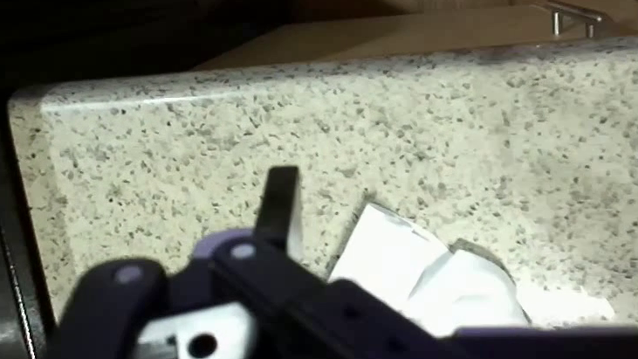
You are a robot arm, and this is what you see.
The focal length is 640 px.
Tell me the distance between the surface at (462, 320) and the surface at (25, 335). approximately 23.8 centimeters
By how much does the camera's distance to the surface at (56, 116) exceed its distance to the surface at (107, 266)? approximately 23.5 centimeters
Work out how far the surface at (423, 82) is from the camera's viewpoint. approximately 31.4 centimeters
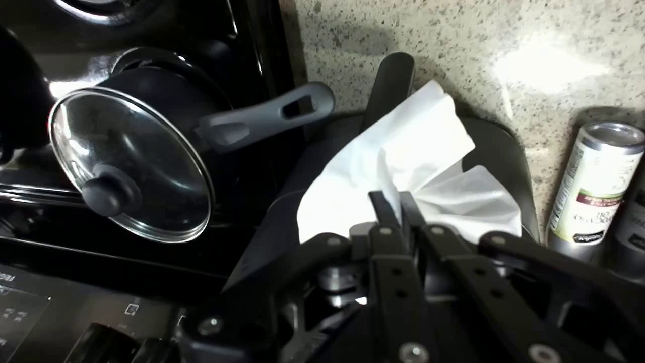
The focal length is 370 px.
Tell me the distance between the surface at (475, 132) and the surface at (339, 330). approximately 33.8 centimeters
By how much does the camera's distance to the surface at (84, 95) exceed its distance to the surface at (339, 330)? approximately 25.9 centimeters
Work out how far the surface at (475, 132) is from the camera's viewpoint. approximately 37.8 centimeters
